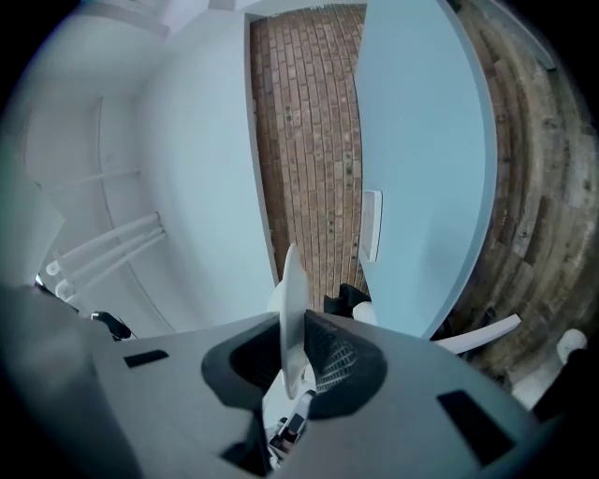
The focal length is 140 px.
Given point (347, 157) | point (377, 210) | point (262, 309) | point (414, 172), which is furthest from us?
point (262, 309)

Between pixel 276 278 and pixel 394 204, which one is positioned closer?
pixel 394 204

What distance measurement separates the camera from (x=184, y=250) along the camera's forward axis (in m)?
1.28

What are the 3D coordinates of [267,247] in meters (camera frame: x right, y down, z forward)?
(-0.240, 0.042, 1.040)

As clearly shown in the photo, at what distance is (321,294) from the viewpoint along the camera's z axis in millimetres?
1283

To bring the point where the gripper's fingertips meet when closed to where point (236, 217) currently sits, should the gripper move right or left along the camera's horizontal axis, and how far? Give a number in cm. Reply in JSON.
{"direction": "left", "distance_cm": 45.9}

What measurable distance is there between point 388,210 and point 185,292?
97.28 inches

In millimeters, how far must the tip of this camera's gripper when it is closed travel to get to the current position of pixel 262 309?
1468

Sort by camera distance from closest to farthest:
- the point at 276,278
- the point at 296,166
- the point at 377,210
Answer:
1. the point at 377,210
2. the point at 296,166
3. the point at 276,278

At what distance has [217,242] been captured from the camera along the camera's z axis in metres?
1.12

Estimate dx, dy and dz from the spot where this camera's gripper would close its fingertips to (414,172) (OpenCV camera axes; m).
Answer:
(0.288, -0.223, 0.161)

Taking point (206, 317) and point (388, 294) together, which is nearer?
point (388, 294)

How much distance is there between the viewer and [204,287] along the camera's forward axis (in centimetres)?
146.6

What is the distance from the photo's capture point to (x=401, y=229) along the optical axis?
364mm

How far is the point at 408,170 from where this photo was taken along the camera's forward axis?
0.29 meters

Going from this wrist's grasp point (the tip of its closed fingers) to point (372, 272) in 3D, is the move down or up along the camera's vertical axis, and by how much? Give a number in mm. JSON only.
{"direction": "down", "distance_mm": 100}

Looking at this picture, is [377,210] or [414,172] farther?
[377,210]

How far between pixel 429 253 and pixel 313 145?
879 millimetres

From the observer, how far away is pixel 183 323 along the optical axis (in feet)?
5.55

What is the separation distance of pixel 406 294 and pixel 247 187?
98.6 centimetres

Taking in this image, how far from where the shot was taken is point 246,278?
121.9cm

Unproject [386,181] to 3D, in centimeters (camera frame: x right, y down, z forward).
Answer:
(32.3, -22.7, 45.1)

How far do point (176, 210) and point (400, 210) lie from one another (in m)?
1.67

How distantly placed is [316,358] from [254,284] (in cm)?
126.5

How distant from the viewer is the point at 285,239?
3.703 feet

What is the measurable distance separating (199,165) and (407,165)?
4.127ft

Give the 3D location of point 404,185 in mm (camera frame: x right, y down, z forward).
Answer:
(293, -156, 322)
